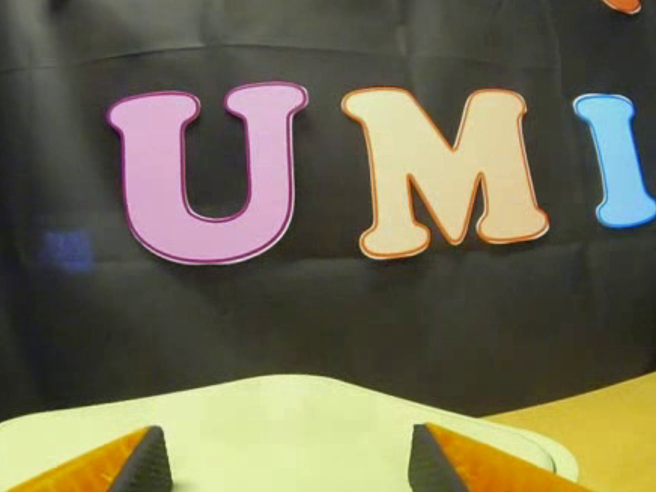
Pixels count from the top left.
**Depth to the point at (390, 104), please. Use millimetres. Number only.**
707

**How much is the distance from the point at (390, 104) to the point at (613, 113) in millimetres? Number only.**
467

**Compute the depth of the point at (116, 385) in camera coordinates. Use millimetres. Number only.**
641

